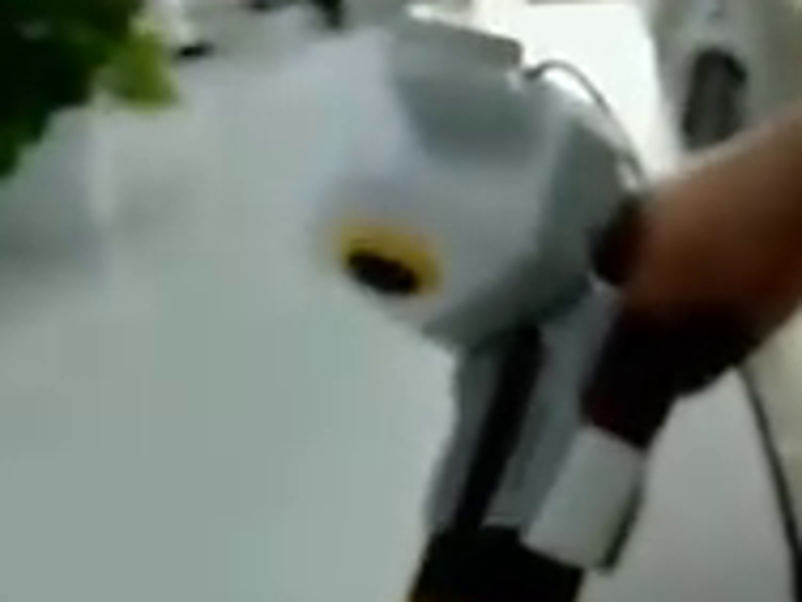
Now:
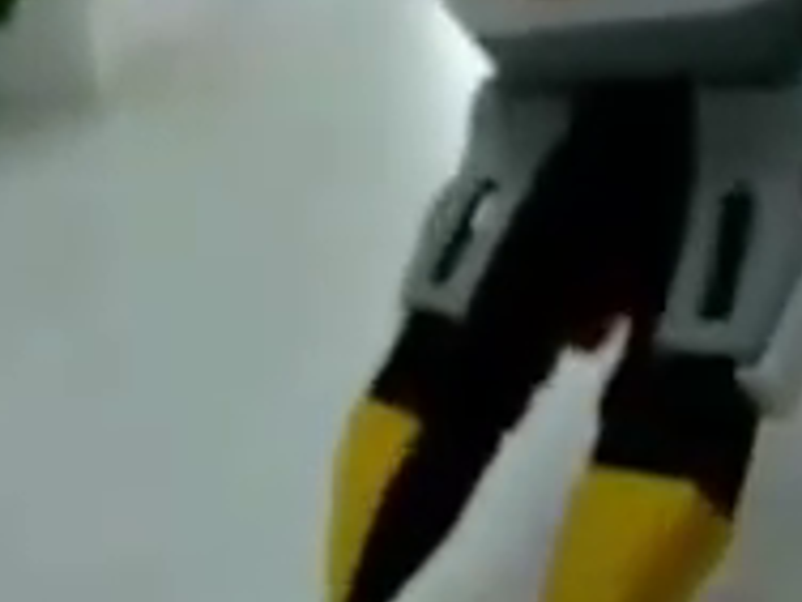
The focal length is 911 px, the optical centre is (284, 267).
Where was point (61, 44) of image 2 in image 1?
[64, 188]
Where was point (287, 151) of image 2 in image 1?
[252, 312]
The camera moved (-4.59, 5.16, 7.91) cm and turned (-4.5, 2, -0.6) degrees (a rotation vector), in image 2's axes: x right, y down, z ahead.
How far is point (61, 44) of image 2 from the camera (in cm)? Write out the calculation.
In image 1: (64, 188)
Lens distortion: too large to triangulate
Estimated depth ≈ 74.9 cm
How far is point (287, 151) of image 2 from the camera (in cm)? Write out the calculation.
In image 1: (252, 312)
Lens distortion: small
With the camera's turn undone = (252, 312) rotated by (4.5, -2, 0.6) degrees = (220, 240)
Shift in y = 240 − 151 = 89 px
Pixels from centre = 240 − 267 = -27 px
Depth = (focal length × move down − pixels from centre × move ahead) / shift = (911 × 5.16 − (-27) × 7.91) / 89 = (4700.76 − (-213.57)) / 89 = 4914.33 / 89 = 55.2 cm
